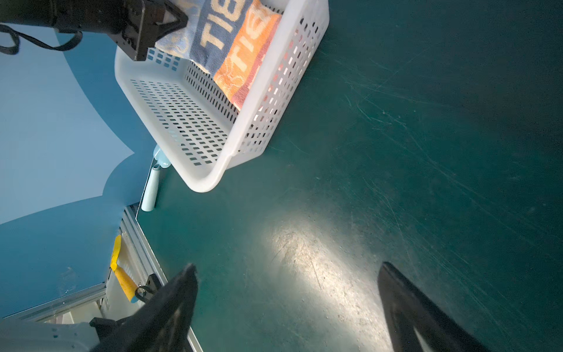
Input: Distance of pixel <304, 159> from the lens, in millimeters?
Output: roughly 256 mm
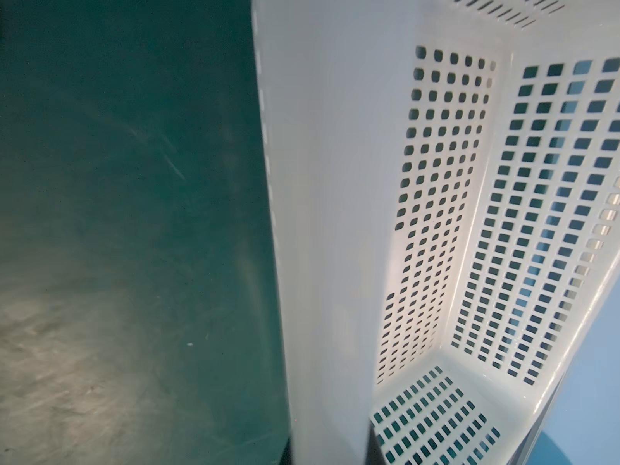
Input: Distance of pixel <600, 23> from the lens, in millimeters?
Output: roughly 136 mm
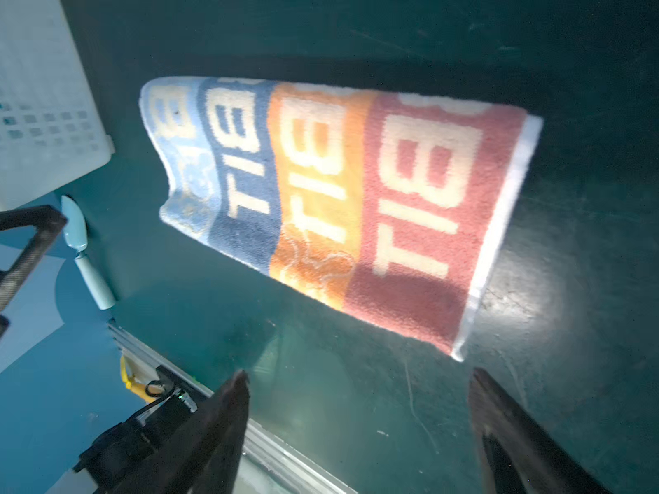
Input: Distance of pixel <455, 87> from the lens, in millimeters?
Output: roughly 118 mm
